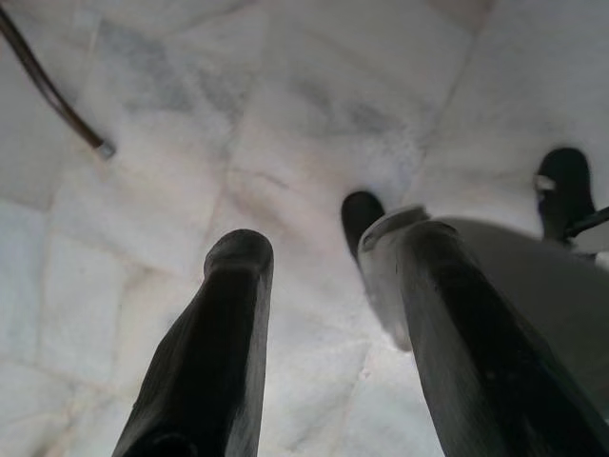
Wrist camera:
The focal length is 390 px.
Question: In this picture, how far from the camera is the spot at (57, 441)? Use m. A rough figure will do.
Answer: 0.69 m

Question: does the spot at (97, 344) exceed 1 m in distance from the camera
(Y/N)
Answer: N

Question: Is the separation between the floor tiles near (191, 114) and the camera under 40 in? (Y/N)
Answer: Y

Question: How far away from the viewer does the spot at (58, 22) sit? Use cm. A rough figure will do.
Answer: 58 cm

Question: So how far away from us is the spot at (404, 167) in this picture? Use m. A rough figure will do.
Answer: 0.57 m

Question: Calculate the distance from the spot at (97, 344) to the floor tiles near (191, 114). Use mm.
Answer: 414 mm

